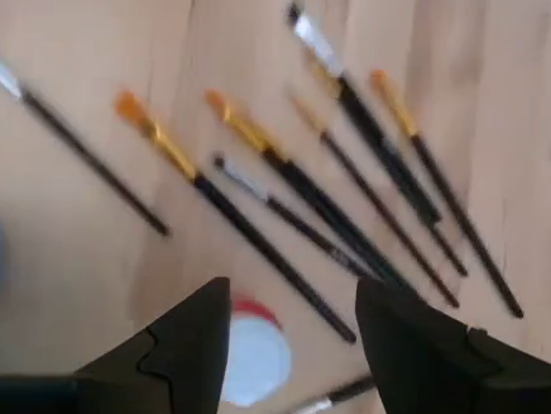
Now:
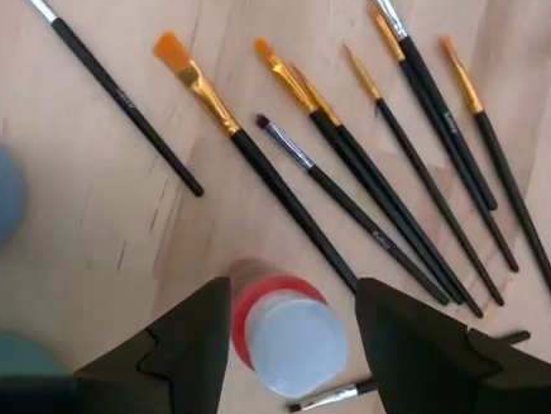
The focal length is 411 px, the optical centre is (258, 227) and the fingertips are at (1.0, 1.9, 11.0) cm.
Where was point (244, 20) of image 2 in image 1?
[194, 74]
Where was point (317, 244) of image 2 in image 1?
[279, 267]
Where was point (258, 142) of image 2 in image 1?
[216, 181]
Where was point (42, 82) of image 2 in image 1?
[14, 150]
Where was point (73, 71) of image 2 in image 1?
[43, 136]
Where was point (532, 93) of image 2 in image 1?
[461, 111]
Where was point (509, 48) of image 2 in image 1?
[436, 74]
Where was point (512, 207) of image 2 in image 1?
[455, 216]
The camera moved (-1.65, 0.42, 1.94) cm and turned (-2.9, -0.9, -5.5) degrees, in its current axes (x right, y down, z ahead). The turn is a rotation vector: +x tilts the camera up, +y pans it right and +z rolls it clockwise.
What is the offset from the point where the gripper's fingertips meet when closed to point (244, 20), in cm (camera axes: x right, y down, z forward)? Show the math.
In image 1: (194, 74)
Lens distortion: small
Without the rotation = (194, 74) rotated by (2.9, 0.9, 5.5) degrees = (216, 45)
Disparity in x = 216 − 244 = -28 px
Pixels from centre = 216 − 258 = -42 px
Depth = (focal length × move right − pixels from centre × move ahead) / disparity = (411 × (-1.65) − (-42) × 1.94) / (-28) = (-678.15 − (-81.48)) / (-28) = -596.67 / (-28) = 21.3 cm
Right of the camera = (x − centre x) × depth / focal length = (244 − 258) × 21.3 / 411 = -0.7 cm
Down from the camera = (y − centre y) × depth / focal length = (20 − 227) × 21.3 / 411 = -10.7 cm
From the fingertips = (right, down, depth) − fingertips = (-0.7, -10.7, 21.3) − (1.0, 1.9, 11.0) = (-1.7, -12.6, 10.3) cm
Would the fingertips close on that exact spot? no
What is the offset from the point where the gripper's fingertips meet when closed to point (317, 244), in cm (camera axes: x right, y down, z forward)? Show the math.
In image 1: (279, 267)
Lens distortion: small
Without the rotation = (279, 267) rotated by (2.9, 0.9, 5.5) degrees = (282, 248)
Disparity in x = 282 − 317 = -35 px
Pixels from centre = 282 − 258 = 24 px
Depth = (focal length × move right − pixels from centre × move ahead) / disparity = (411 × (-1.65) − 24 × 1.94) / (-35) = (-678.15 − 46.56) / (-35) = -724.71 / (-35) = 20.7 cm
Right of the camera = (x − centre x) × depth / focal length = (317 − 258) × 20.7 / 411 = 3.0 cm
Down from the camera = (y − centre y) × depth / focal length = (244 − 227) × 20.7 / 411 = 0.9 cm
From the fingertips = (right, down, depth) − fingertips = (3.0, 0.9, 20.7) − (1.0, 1.9, 11.0) = (2.0, -1.0, 9.7) cm
Would the fingertips close on that exact spot? no
